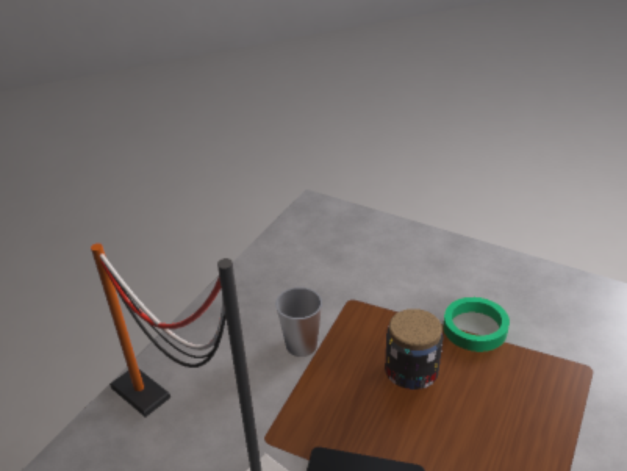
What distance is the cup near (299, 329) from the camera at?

~41.5 inches

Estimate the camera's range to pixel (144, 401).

~40.2 inches

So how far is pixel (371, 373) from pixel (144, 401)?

~13.6 inches

